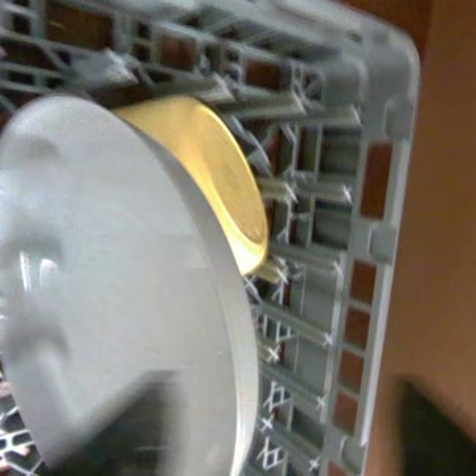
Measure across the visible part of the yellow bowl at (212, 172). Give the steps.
Physical size ≈ 11.0 cm
Opposite edges: (155, 99), (268, 243)
Size in pixels = √((268 − 155)² + (243 − 99)²) = 183 px
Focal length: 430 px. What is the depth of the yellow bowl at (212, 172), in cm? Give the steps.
Depth = focal length × physical size ÷ size in pixels = 430 × 11.0 ÷ 183 = 25.8 cm
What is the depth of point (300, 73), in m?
0.34
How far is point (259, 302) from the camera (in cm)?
38.0
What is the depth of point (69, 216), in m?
0.20
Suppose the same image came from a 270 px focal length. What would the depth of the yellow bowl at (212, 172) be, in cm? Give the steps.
Depth = focal length × physical size ÷ size in pixels = 270 × 11.0 ÷ 183 = 16.2 cm
